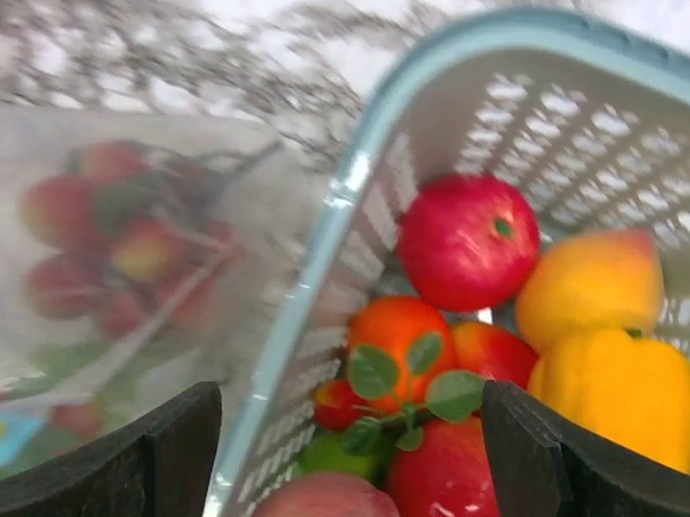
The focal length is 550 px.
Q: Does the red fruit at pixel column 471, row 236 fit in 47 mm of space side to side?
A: no
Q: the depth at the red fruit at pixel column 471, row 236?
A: approximately 288 mm
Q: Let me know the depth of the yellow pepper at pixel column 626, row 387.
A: approximately 235 mm
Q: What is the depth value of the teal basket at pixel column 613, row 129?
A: approximately 234 mm
